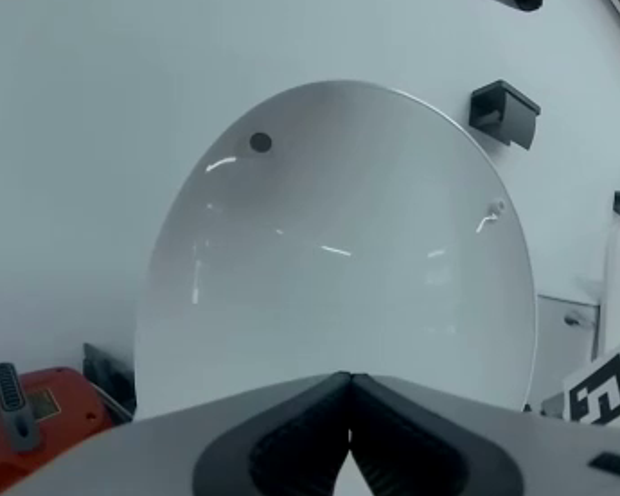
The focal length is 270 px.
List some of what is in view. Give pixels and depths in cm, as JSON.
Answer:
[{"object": "raised lid", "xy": [344, 254], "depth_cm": 21.0}]

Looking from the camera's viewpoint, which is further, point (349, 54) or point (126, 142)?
point (349, 54)

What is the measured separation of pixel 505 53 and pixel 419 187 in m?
0.818

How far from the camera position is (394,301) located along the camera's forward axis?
222mm

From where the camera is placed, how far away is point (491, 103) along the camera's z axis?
0.535 metres

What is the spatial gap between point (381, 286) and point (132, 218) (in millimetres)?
466

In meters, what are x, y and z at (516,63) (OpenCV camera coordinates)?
(0.637, -0.592, 0.609)

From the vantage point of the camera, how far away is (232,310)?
6.86 inches

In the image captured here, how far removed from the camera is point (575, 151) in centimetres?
72.2

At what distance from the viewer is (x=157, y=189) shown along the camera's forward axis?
1.532 feet

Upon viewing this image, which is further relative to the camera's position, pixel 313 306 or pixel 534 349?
pixel 534 349

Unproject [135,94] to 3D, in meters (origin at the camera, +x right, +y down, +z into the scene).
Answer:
(-0.332, -0.282, 0.431)

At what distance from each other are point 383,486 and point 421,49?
2.543 ft

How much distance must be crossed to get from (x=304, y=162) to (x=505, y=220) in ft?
0.755

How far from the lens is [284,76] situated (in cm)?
48.7

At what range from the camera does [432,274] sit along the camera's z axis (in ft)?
0.774

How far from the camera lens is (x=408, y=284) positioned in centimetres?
22.8

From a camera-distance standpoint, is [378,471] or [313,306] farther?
[313,306]
